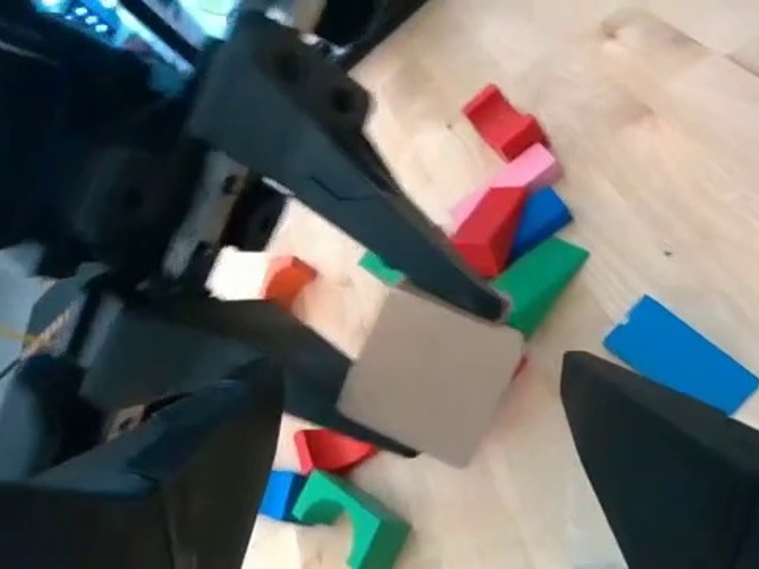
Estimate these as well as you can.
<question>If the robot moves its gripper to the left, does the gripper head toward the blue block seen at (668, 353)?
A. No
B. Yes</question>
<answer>A. No</answer>
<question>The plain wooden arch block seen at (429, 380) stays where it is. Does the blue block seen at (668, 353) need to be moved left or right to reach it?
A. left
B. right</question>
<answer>A. left</answer>
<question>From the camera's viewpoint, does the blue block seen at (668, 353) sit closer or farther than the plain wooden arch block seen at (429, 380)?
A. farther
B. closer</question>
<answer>A. farther</answer>
